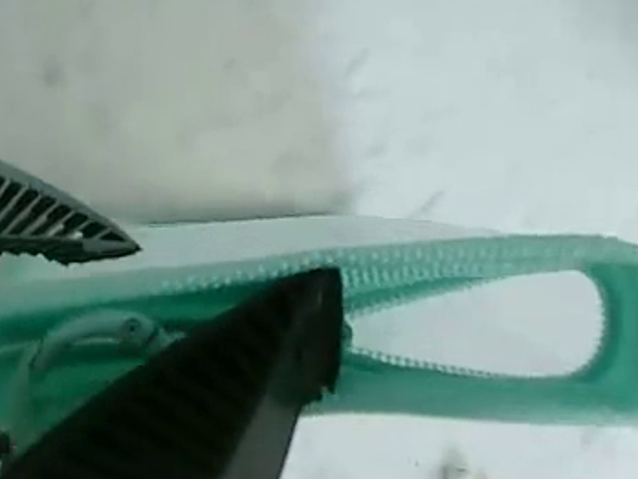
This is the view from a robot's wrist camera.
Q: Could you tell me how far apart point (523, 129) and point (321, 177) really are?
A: Estimated: 7.8 cm.
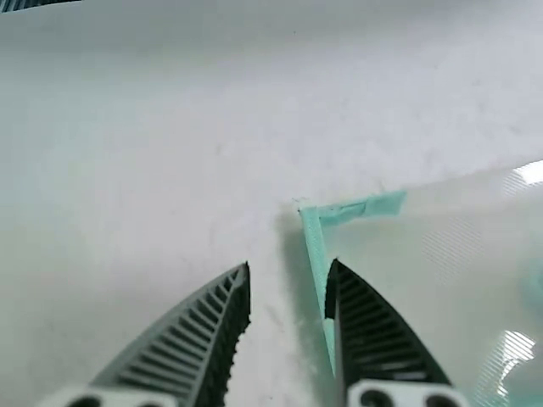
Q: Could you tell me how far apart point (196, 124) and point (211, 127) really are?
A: Estimated: 1.2 cm.
